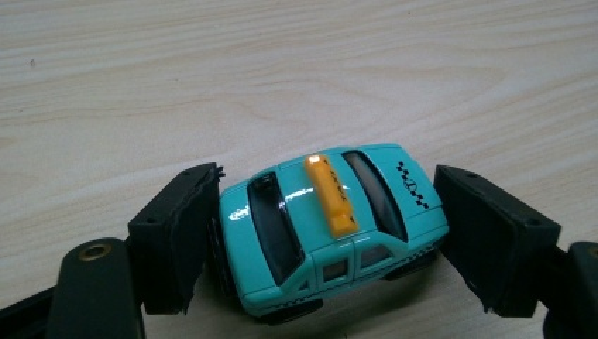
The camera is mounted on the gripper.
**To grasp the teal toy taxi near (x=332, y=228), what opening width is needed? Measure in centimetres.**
3.4 cm

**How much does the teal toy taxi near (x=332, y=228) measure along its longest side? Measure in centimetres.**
5.5 cm

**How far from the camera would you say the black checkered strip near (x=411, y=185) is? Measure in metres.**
0.079 m

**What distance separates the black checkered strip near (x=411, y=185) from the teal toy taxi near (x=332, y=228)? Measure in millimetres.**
28 mm

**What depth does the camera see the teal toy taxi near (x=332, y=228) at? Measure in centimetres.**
6.2 cm

